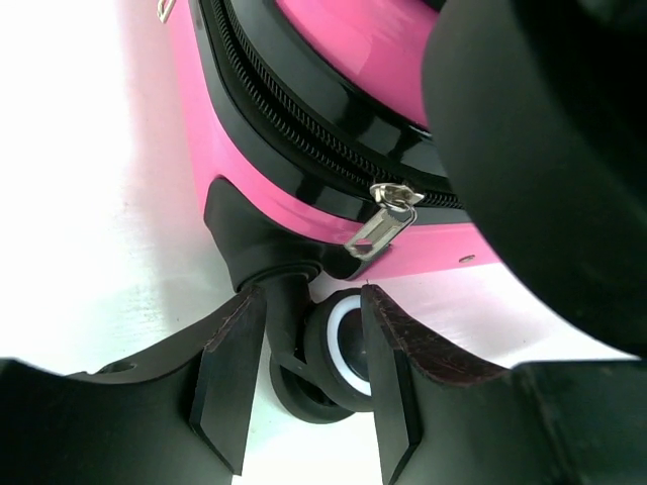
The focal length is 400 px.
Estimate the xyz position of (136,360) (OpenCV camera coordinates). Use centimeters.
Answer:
(-3.6, 2.2, 8.3)

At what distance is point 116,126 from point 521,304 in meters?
0.27

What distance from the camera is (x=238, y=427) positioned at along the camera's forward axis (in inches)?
4.40

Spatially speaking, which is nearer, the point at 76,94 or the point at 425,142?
the point at 425,142

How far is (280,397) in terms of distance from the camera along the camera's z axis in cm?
17.8

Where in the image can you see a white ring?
[335, 350]

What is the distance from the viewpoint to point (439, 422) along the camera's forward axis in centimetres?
5.6

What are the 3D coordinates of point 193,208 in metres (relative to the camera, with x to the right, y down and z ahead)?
(-0.062, -0.023, 0.213)

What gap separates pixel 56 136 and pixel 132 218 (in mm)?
58

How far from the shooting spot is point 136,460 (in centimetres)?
6.2

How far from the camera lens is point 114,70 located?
234mm

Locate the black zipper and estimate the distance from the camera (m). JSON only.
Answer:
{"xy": [293, 121], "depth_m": 0.122}

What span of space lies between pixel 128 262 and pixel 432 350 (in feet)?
0.50

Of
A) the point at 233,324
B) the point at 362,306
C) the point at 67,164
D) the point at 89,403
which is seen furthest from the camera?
the point at 67,164

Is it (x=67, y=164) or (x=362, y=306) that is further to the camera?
(x=67, y=164)

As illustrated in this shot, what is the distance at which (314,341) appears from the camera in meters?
0.16

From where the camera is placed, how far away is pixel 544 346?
262 mm

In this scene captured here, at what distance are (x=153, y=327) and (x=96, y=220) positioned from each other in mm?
59

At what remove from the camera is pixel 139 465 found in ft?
0.20
